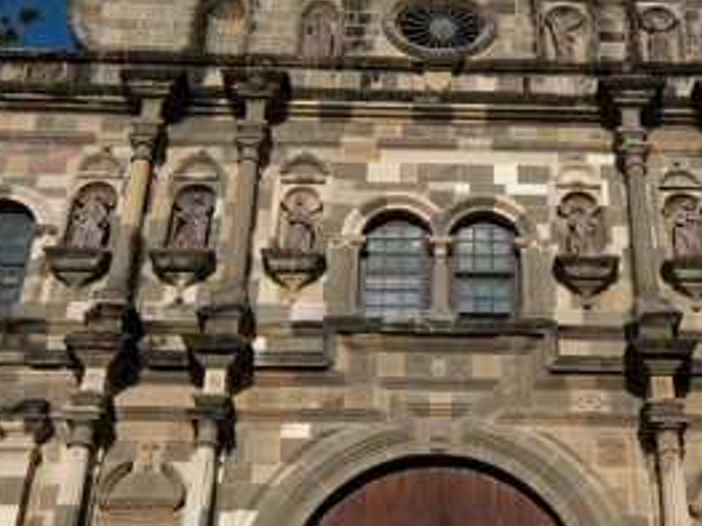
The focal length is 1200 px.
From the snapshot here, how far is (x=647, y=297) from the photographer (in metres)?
12.4

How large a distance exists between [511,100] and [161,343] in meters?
4.91

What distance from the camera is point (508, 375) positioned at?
40.2 feet

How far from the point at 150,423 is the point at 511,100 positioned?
553 cm

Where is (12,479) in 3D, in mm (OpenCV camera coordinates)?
(-3195, 2044, 11839)

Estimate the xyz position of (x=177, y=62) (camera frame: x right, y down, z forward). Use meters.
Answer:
(-2.10, -2.46, 14.83)

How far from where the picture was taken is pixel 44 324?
12.7 metres

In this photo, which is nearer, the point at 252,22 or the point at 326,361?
the point at 326,361

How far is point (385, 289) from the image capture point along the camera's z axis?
13181 mm

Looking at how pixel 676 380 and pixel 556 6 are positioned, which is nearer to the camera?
pixel 676 380

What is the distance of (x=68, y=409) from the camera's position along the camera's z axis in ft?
39.1

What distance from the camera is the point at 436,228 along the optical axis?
526 inches

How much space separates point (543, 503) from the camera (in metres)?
11.7

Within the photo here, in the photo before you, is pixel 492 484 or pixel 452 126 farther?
pixel 452 126

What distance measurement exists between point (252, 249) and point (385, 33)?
3768mm

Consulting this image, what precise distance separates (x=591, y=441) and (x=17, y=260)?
21.4 feet

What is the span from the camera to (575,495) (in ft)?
37.9

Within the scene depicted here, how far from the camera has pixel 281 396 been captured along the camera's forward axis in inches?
483

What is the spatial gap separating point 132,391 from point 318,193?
3049 millimetres

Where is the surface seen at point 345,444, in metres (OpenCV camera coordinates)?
(-0.03, 1.78, 11.94)

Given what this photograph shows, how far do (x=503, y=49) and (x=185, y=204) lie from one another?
455 centimetres
